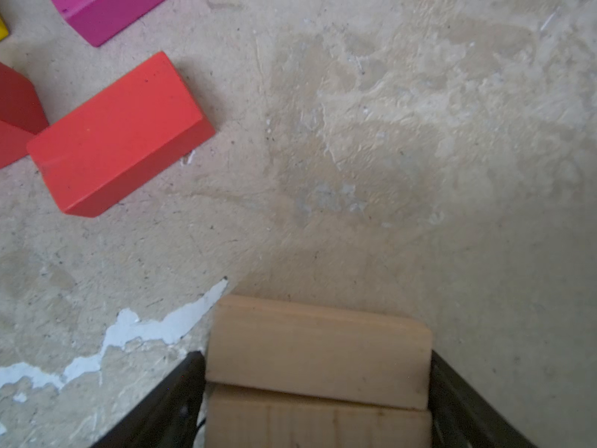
The red block near x=115, y=135 is at a depth of 0.10 m.
The image puts the spot at pixel x=446, y=139 at a depth of 0.10 m.
From where the picture was taken, the spot at pixel x=409, y=185 is about 0.10 m away.
The estimated depth of the spot at pixel x=175, y=389 from the camera is 0.08 m.
The spot at pixel x=471, y=352 appears at a camera distance of 0.10 m.
Relative to the camera, the spot at pixel x=465, y=354 sits at a depth of 0.10 m.
